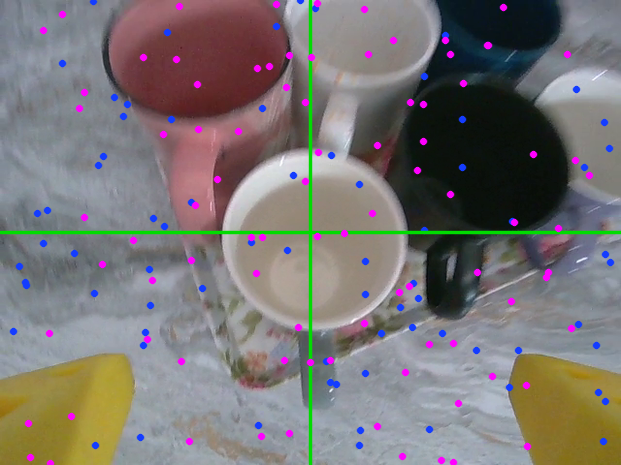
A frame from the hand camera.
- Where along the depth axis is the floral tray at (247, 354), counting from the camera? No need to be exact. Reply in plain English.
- It's roughly 24 centimeters from the lens.
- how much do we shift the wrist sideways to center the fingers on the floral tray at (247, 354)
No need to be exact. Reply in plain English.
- My estimate is 5 centimeters left.
